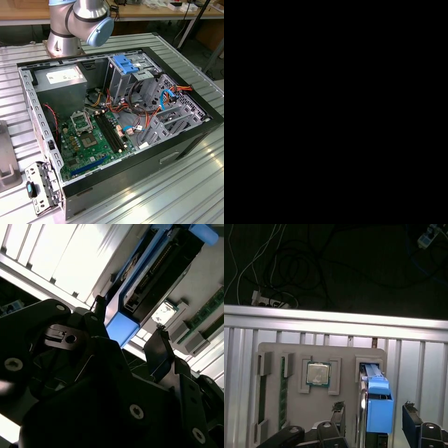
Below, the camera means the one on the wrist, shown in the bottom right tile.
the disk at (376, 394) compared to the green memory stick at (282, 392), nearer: the disk
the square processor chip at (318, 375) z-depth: 0.283 m
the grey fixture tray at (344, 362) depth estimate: 0.295 m
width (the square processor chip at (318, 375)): 0.036 m
